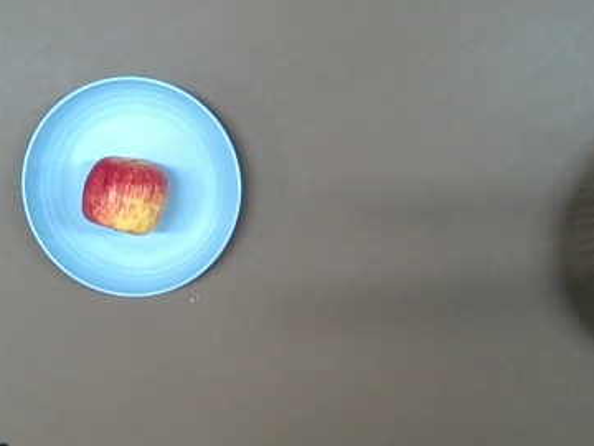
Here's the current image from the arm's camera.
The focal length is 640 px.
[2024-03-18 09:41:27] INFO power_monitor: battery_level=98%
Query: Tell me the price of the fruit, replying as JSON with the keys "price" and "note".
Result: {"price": null, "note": "The price can't be told from the photo."}
Query: What's the depth to the apple at (127, 195)? No need to be exact.
Result: About 52 cm.
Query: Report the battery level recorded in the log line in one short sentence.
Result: The battery level is 98%.
Query: How far is point (480, 339) from me, looking through this camera? No need to be exact.
Result: About 64 cm.
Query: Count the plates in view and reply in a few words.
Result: One plate.
Query: Find the depth of point (99, 47). No need to be exact.
Result: About 57 cm.
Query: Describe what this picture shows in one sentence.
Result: A red and yellow apple sits on a light blue plate on a plain grey-brown surface, with a dark blurry shape at the right edge.
